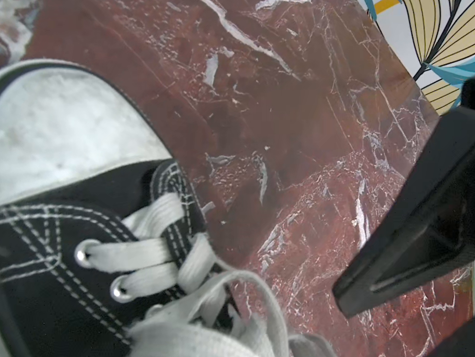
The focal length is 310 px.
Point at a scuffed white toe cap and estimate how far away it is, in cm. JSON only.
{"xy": [64, 130], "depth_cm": 11.4}
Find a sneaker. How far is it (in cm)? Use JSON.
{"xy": [89, 280], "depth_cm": 11.1}
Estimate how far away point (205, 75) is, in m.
0.225
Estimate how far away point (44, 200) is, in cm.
10.5
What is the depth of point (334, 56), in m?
0.361
